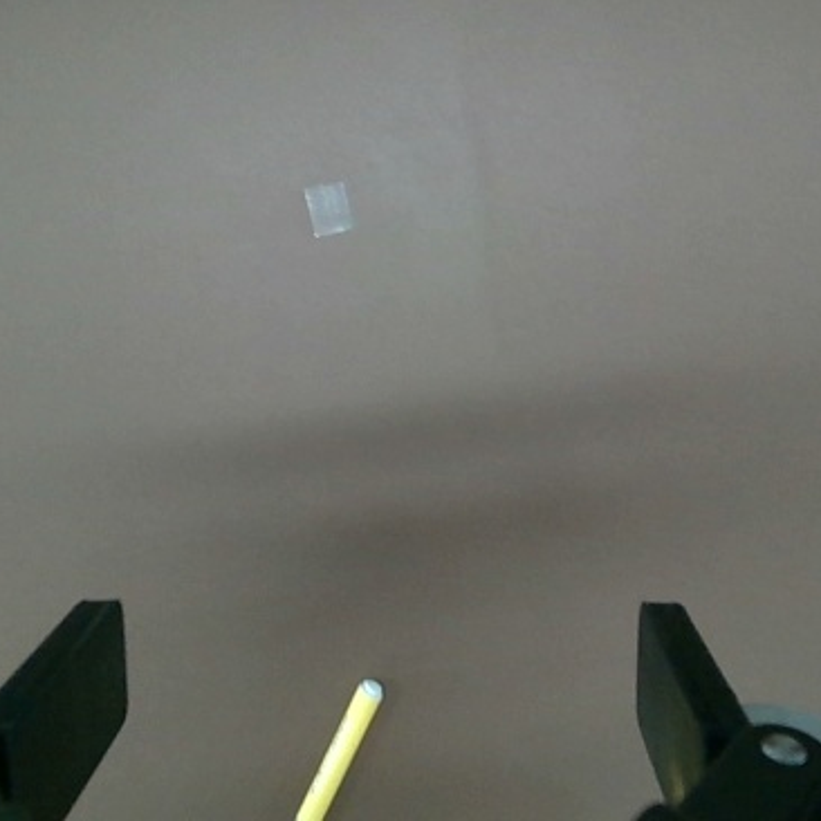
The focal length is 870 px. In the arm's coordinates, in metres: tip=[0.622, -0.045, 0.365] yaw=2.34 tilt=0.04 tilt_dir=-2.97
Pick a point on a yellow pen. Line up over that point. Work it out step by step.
Yellow pen: pixel (364, 707)
Spot straight below the gripper: (410, 358)
Offset right in the picture ≈ -0.033 m
Offset up in the picture ≈ -0.215 m
Picture right, in the arm's axes = (cos(yaw), sin(yaw)) = (cos(2.34), sin(2.34)) = (-0.696, 0.718)
Picture up, in the arm's axes = (-sin(yaw), cos(yaw)) = (-0.718, -0.696)
Move = offset right * picture right + offset up * picture up = -0.033 * (-0.696, 0.718) + (-0.215) * (-0.718, -0.696) = (0.177, 0.126) m
Goal = tip + move = (0.622, -0.045) + (0.177, 0.126) = (0.799, 0.081) m
Distance to move = sqrt(0.177^2 + 0.126^2) = 0.217 m
Already lined up (within 0.02 m)? 0.217 >= 0.02, so no
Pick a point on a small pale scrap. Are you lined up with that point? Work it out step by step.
Small pale scrap: pixel (328, 203)
Spot straight below the gripper: (410, 358)
Offset right in the picture ≈ -0.048 m
Offset up in the picture ≈ 0.096 m
Picture right, in the arm's axes = (cos(yaw), sin(yaw)) = (cos(2.34), sin(2.34)) = (-0.696, 0.718)
Picture up, in the arm's axes = (-sin(yaw), cos(yaw)) = (-0.718, -0.696)
Move = offset right * picture right + offset up * picture up = -0.048 * (-0.696, 0.718) + 0.096 * (-0.718, -0.696) = (-0.036, -0.101) m
Goal = tip + move = (0.622, -0.045) + (-0.036, -0.101) = (0.586, -0.146) m
Distance to move = sqrt((-0.036)^2 + (-0.101)^2) = 0.107 m
Lined up (within 0.02 m)? 0.107 >= 0.02, so no
